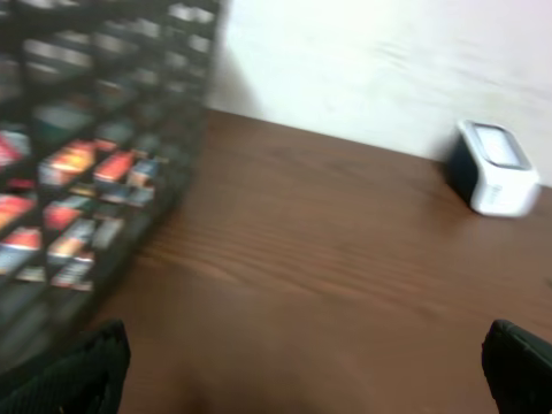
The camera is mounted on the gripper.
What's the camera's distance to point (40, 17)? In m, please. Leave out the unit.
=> 0.128
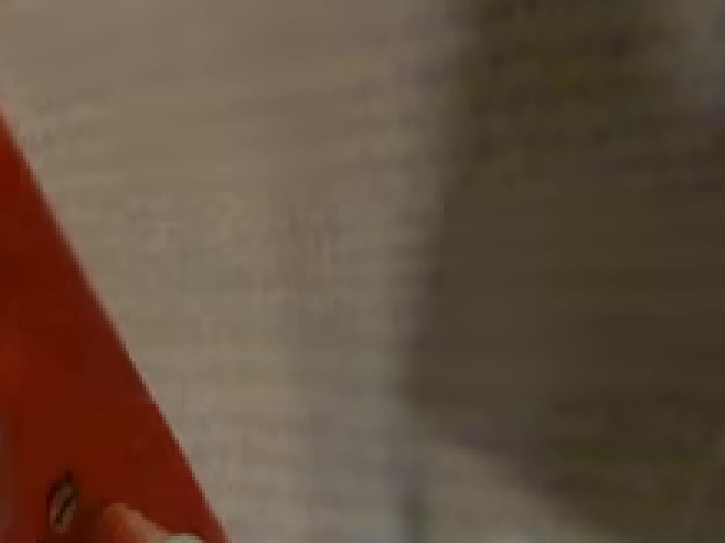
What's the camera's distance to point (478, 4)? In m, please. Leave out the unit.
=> 0.114
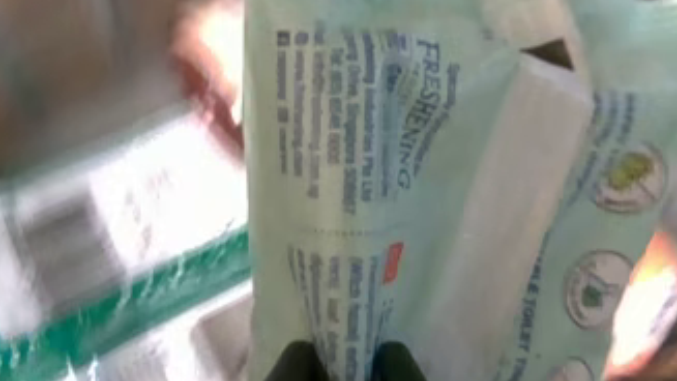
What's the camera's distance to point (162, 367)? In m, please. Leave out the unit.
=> 0.259
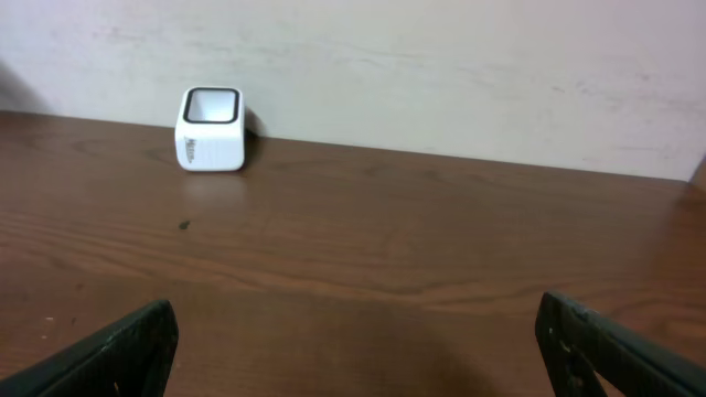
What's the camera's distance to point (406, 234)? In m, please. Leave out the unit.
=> 0.415
